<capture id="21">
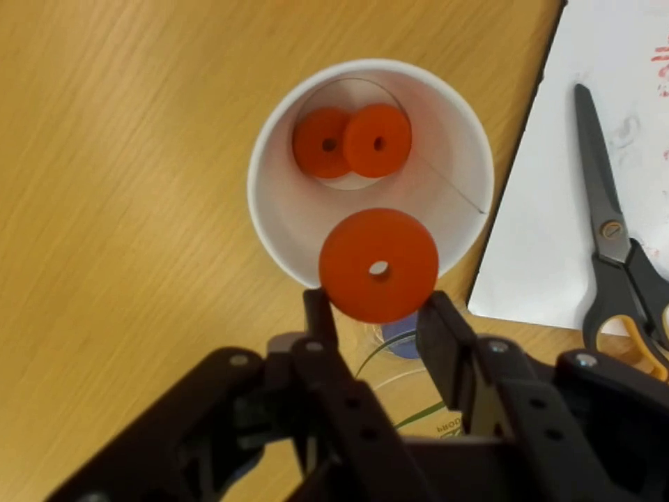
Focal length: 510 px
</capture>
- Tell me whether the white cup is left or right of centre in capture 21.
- right
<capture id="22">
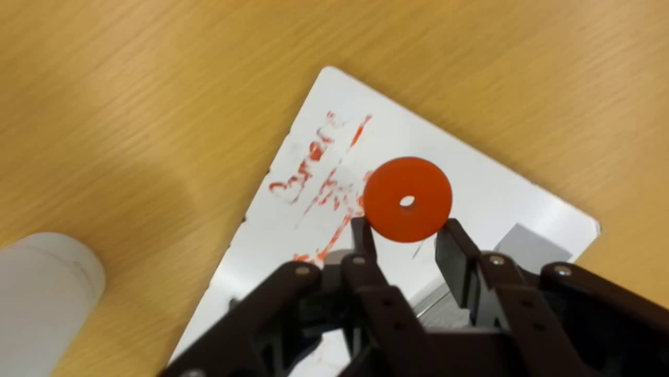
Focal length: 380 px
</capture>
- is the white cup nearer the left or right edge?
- left
